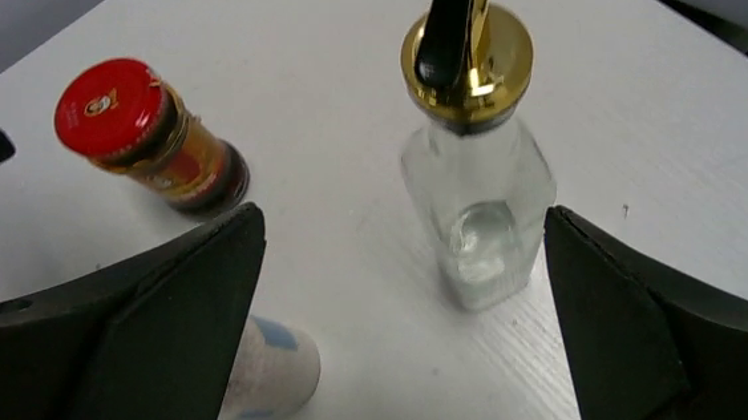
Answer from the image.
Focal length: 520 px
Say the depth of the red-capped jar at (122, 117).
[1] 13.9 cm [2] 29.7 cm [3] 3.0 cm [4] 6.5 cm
[2] 29.7 cm
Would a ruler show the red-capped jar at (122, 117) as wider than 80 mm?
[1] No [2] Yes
[1] No
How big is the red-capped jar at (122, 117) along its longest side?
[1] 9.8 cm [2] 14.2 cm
[2] 14.2 cm
